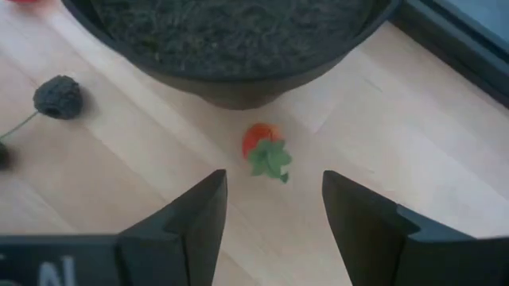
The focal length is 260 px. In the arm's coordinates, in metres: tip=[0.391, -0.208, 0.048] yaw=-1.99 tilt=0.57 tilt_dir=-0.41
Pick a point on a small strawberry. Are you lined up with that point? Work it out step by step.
Small strawberry: at (262, 147)
Going straight down, the gripper lands at: (272, 191)
Error right in the picture ≈ -0.007 m
Error up in the picture ≈ 0.024 m
Picture right, in the arm's axes = (cos(yaw), sin(yaw)) = (cos(-1.99), sin(-1.99)) = (-0.407, -0.913)
Picture up, in the arm's axes = (-sin(yaw), cos(yaw)) = (0.913, -0.407)
Move = error right × picture right + error up × picture up = -0.007 × (-0.407, -0.913) + 0.024 × (0.913, -0.407) = (0.025, -0.003) m
New position = tip + move = (0.391, -0.208) + (0.025, -0.003) = (0.416, -0.211) m
Distance to move = √(0.025² + (-0.003)²) = 0.025 m
Lined up (within 0.02 m)? 0.025 ≥ 0.02, so no
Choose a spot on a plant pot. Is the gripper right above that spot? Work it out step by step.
Plant pot: at (231, 48)
Going straight down, the gripper lands at: (272, 191)
Error right in the picture ≈ -0.018 m
Error up in the picture ≈ 0.046 m
Picture right, in the arm's axes = (cos(yaw), sin(yaw)) = (cos(-1.99), sin(-1.99)) = (-0.407, -0.913)
Picture up, in the arm's axes = (-sin(yaw), cos(yaw)) = (0.913, -0.407)
Move = error right × picture right + error up × picture up = -0.018 × (-0.407, -0.913) + 0.046 × (0.913, -0.407) = (0.049, -0.002) m
New position = tip + move = (0.391, -0.208) + (0.049, -0.002) = (0.440, -0.210) m
Distance to move = √(0.049² + (-0.002)²) = 0.049 m
Lined up (within 0.02 m)? 0.049 ≥ 0.02, so no
